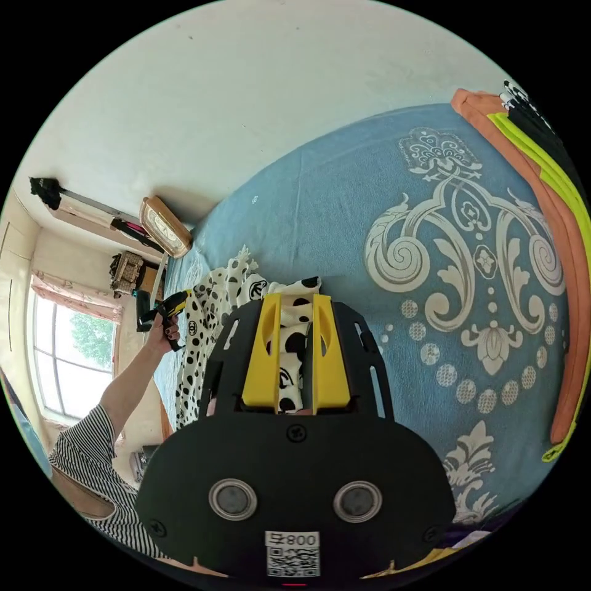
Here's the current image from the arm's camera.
nearest pick (the surface at [151, 233], the surface at [335, 183]): The surface at [335, 183].
nearest pick (the surface at [344, 226], the surface at [390, 366]): The surface at [390, 366].
nearest pick (the surface at [163, 173], the surface at [181, 217]): The surface at [163, 173].
the surface at [398, 377] distance from viewpoint: 117mm.
line length the surface at [398, 377] to the surface at [163, 173]: 798mm.
